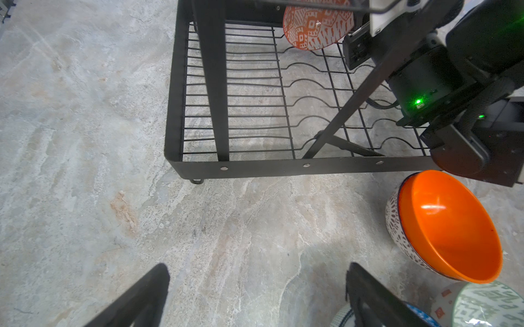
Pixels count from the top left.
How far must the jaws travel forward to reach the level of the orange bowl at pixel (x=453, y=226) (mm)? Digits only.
112
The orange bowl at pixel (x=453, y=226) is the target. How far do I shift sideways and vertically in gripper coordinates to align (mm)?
right 252, down 79
